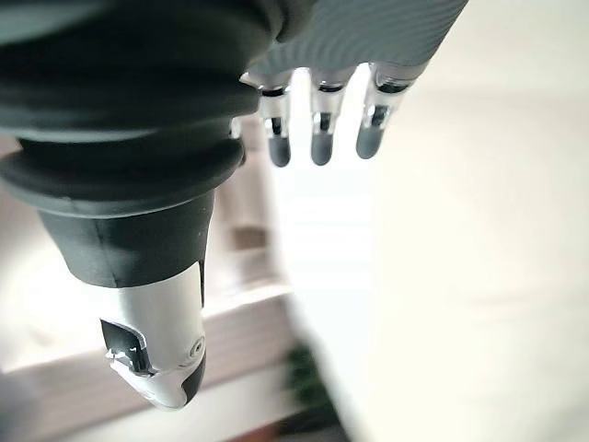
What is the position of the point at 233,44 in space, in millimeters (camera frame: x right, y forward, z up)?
(-9, 56, 37)

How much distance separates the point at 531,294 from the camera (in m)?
0.367

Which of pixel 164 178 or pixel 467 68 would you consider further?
pixel 467 68

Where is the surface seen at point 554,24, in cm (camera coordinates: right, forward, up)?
(26.5, 27.2, 20.4)

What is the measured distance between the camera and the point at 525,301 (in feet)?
1.236

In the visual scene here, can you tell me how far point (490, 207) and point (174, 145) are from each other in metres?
0.439

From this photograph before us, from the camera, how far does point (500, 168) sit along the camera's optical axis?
1.181ft

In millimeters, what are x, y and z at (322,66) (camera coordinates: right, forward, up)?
(14, 102, 59)

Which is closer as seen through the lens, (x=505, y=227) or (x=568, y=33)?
(x=568, y=33)

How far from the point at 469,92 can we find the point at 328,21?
0.392m

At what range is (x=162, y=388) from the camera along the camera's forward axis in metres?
0.124

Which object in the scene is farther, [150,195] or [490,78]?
[490,78]

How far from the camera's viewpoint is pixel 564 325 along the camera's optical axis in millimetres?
348

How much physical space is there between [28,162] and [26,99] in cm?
2.1

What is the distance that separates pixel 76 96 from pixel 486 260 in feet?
1.603

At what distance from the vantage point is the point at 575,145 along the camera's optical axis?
0.288m

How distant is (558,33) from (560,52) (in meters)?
0.019

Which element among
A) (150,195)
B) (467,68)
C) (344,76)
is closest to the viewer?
(150,195)

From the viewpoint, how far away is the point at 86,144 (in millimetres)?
50

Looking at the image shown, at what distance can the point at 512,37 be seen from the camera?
312 millimetres

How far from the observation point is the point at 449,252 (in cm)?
47.3

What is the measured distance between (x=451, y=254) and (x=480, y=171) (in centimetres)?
14.6

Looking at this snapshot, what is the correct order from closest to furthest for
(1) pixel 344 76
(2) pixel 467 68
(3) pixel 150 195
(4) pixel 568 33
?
(3) pixel 150 195
(1) pixel 344 76
(4) pixel 568 33
(2) pixel 467 68
